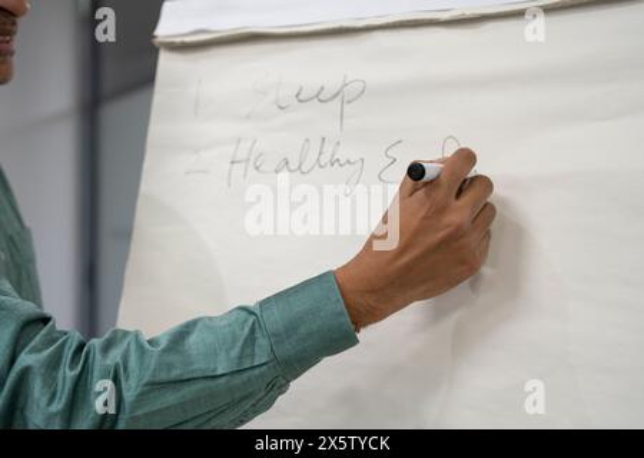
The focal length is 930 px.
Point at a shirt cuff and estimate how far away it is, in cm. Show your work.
Position in the image: (306, 324)
Opposite edges: (284, 371), (332, 272)
Apparent span = √((332 - 284)² + (371 - 272)²) = 110 px
Physical span ≈ 8.0 cm
Distance from the camera = focal length × physical span / apparent span = 930 × 8.0 / 110 = 67.6 cm
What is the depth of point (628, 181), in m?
0.692
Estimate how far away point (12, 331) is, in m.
0.666
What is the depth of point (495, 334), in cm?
73.5
